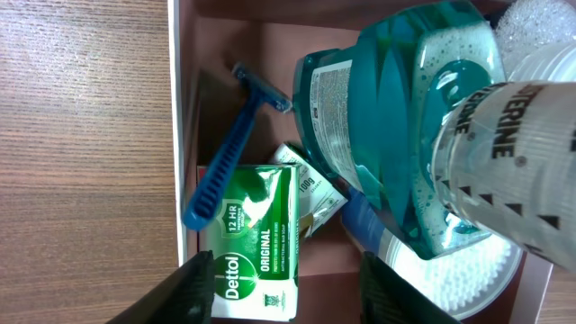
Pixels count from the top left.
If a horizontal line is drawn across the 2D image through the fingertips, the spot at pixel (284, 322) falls below it.
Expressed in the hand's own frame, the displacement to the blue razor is 1.5 cm left, 2.8 cm up and 12.1 cm forward.
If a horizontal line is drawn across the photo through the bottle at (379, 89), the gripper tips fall below it.
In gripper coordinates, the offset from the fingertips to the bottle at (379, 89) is 2.7 cm right, 5.4 cm up and 1.3 cm forward.
